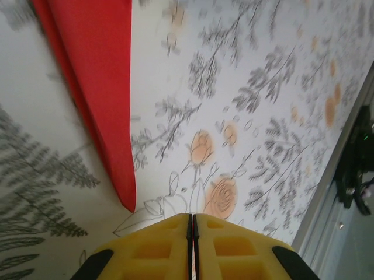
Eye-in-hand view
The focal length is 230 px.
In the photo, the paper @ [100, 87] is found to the left of the gripper.
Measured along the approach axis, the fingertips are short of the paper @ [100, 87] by 17mm.
